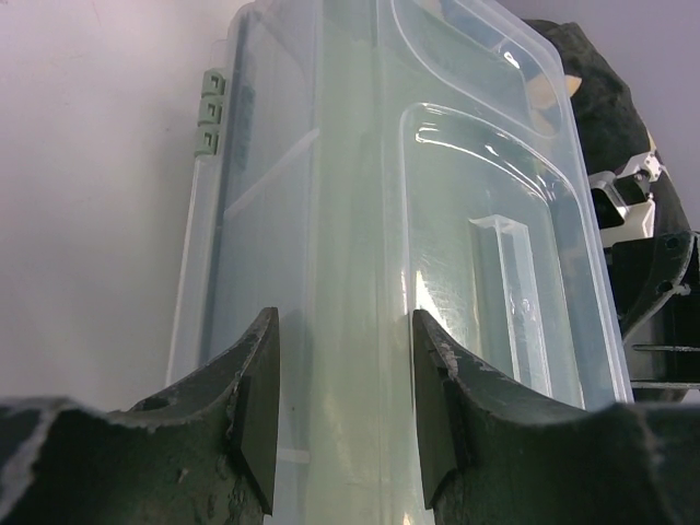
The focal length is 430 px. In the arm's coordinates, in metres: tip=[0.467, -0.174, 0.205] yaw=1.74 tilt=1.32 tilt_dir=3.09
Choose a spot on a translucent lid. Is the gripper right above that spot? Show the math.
Translucent lid: at (395, 172)
Going straight down, the gripper lands at: (346, 317)
Offset right in the picture ≈ 0.025 m
Offset up in the picture ≈ 0.068 m
Picture right, in the arm's axes = (cos(yaw), sin(yaw)) = (cos(1.74), sin(1.74)) = (-0.168, 0.986)
Picture up, in the arm's axes = (-sin(yaw), cos(yaw)) = (-0.986, -0.168)
Move = offset right · picture right + offset up · picture up = 0.025 · (-0.168, 0.986) + 0.068 · (-0.986, -0.168) = (-0.071, 0.013) m
New position = tip + move = (0.467, -0.174) + (-0.071, 0.013) = (0.396, -0.161) m
Distance to move = √((-0.071)² + 0.013²) = 0.072 m
Lined up (within 0.02 m)? 0.072 ≥ 0.02, so no
